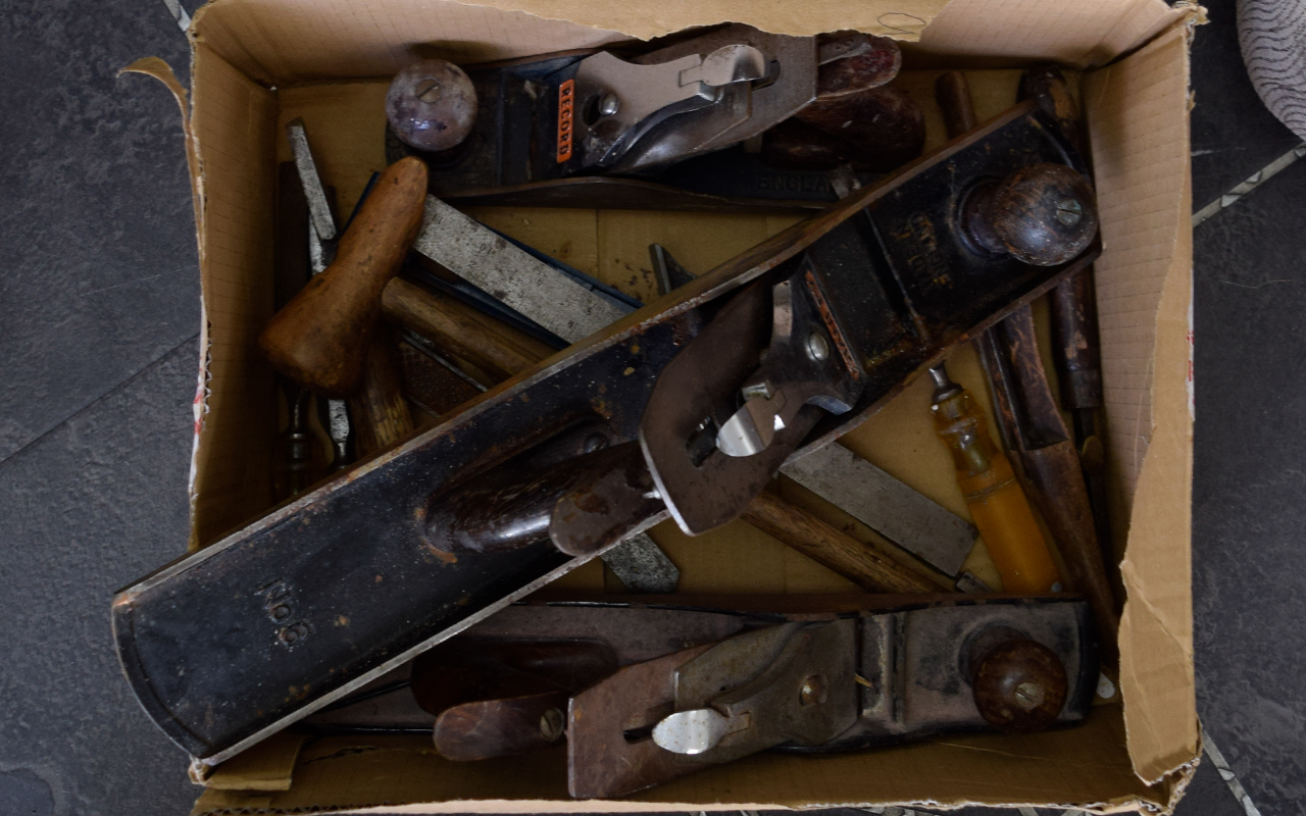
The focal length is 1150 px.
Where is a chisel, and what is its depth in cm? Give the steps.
Location: (1043, 425)
Opposite edges: (943, 75), (1105, 661)
Apparent span = sqrt((1105 - 943)^2 + (661 - 75)^2) = 608 px
Real span ≈ 34.4 cm
Distance from the camera = focal length * real span / apparent span = 1150 * 34.4 / 608 = 65.1 cm
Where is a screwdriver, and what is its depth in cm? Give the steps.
Location: (993, 491)
Opposite edges: (936, 366), (1040, 591)
Apparent span = sqrt((1040 - 936)^2 + (591 - 366)^2) = 248 px
Real span ≈ 14.3 cm
Distance from the camera = focal length * real span / apparent span = 1150 * 14.3 / 248 = 66.3 cm
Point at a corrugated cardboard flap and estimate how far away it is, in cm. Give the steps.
Location: (1147, 383)
Opposite edges: (1137, 54), (1162, 774)
Apparent span = sqrt((1162 - 1137)^2 + (774 - 54)^2) = 720 px
Real span ≈ 37.3 cm
Distance from the camera = focal length * real span / apparent span = 1150 * 37.3 / 720 = 59.6 cm
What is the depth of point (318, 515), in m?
0.550
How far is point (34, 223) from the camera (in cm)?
72.1
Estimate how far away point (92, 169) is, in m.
0.725
